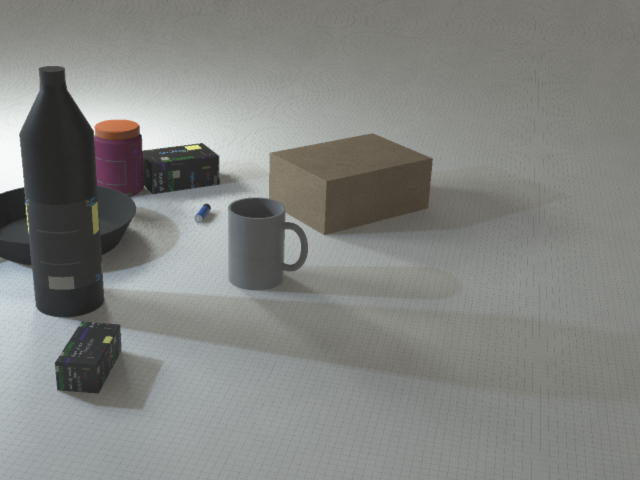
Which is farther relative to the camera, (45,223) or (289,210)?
(289,210)

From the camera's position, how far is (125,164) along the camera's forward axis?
5.006 ft

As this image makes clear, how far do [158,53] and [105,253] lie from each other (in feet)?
4.32

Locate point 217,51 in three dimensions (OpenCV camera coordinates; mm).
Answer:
(-291, -534, 2595)

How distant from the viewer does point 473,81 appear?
7.859 feet

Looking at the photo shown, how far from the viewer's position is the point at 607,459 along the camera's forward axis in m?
0.95

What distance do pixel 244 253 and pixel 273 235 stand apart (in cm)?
4.7

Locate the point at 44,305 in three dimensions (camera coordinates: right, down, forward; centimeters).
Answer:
(-35.2, 8.4, 117.0)

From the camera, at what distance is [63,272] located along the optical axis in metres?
1.15

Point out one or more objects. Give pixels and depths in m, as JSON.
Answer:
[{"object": "box", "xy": [180, 168], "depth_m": 1.578}]

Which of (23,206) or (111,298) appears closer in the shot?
(111,298)

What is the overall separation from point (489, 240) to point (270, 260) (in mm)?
393

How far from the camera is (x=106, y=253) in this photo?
53.13 inches

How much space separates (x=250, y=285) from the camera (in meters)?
1.26

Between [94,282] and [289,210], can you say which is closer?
[94,282]

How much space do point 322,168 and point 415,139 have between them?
0.51 metres

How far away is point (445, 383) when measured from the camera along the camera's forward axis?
1.06 meters

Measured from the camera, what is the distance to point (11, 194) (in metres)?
1.44
